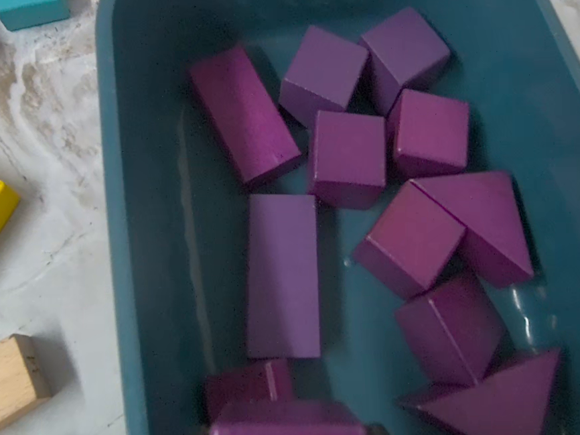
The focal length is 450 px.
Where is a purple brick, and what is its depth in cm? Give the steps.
Location: (246, 118)
Opposite edges: (213, 56), (275, 176)
Size in the image = √((275 - 213)² + (176 - 56)²) = 135 px
True size ≈ 6.0 cm
Distance from the camera = focal length × true size / size in the image = 450 × 6.0 / 135 = 20.0 cm
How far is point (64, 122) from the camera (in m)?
0.208
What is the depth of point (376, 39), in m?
0.200
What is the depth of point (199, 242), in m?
0.192
